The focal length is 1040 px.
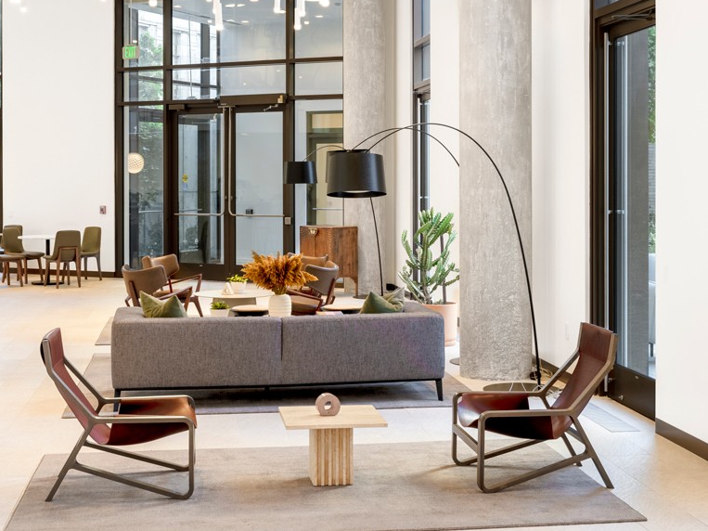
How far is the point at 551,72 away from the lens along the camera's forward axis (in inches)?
325

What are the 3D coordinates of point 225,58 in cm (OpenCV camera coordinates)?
(-203, -327, 1618)

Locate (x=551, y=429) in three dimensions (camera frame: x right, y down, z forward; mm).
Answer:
(1038, 856, 5518)

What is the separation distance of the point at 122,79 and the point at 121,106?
0.44m

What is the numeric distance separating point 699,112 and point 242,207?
10919mm

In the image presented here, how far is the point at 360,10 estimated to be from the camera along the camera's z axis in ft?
46.1

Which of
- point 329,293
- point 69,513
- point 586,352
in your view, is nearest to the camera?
point 69,513

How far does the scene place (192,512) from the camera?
16.4 ft

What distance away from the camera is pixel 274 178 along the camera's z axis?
16026 millimetres

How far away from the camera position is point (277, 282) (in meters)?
8.02

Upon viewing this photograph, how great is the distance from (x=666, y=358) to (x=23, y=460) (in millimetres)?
3851

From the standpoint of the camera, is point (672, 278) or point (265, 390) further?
point (265, 390)

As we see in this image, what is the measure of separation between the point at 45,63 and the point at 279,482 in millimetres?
13011

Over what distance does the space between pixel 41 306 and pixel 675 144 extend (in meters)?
9.42

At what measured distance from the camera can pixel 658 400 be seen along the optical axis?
257 inches

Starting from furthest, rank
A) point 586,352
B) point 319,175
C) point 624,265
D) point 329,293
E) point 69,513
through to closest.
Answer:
point 319,175
point 329,293
point 624,265
point 586,352
point 69,513

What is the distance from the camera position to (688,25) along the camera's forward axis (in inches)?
233

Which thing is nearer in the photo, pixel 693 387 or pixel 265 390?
pixel 693 387

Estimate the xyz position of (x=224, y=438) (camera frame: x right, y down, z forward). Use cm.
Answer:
(-81, 108, 653)

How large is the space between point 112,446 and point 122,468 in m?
0.37

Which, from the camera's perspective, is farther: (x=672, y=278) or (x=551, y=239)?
(x=551, y=239)

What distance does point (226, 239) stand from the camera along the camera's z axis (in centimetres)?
1623

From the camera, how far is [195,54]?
16339mm
